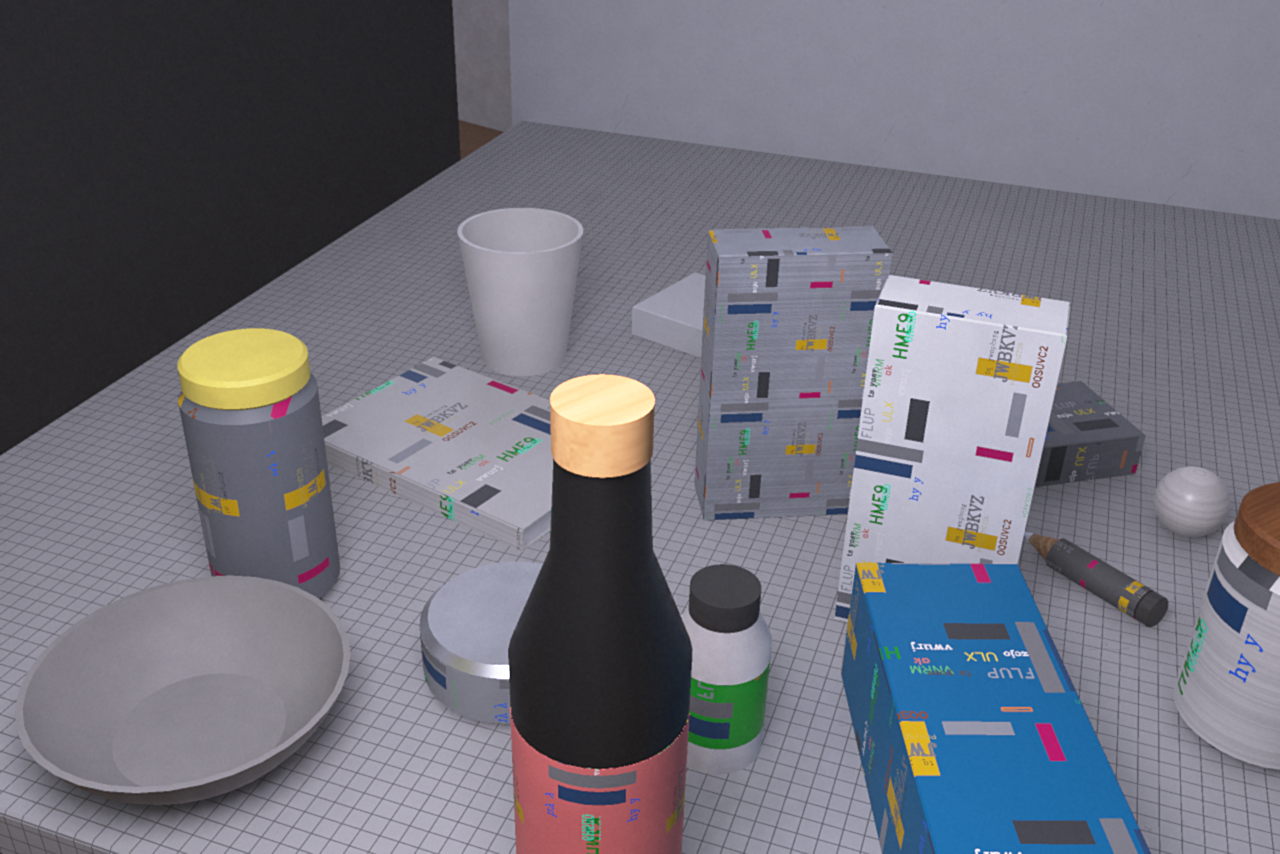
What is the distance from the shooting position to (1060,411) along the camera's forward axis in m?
0.769

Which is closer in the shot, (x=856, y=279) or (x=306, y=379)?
(x=306, y=379)

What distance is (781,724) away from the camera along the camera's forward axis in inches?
22.33

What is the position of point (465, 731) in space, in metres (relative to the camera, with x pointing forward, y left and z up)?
(0.559, 0.079, -0.138)

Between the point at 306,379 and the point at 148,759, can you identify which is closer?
the point at 148,759

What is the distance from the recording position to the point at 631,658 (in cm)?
37.4

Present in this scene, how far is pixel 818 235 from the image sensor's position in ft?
2.136

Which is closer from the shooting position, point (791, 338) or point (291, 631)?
point (291, 631)

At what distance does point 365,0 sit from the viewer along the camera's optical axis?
1.194m

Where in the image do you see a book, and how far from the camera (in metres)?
(453,448), 0.742 metres

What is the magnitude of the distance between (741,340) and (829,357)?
1.97 inches

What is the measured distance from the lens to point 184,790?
0.479m

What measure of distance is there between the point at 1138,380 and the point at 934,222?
313mm

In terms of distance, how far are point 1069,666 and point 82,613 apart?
49.4cm

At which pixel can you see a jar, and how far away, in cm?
(259, 458), 57.4 cm

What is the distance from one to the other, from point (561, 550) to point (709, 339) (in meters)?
0.313

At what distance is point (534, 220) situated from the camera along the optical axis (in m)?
0.868

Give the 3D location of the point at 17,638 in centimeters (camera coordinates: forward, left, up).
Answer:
(60.7, 30.6, -10.4)

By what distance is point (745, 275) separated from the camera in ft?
2.072
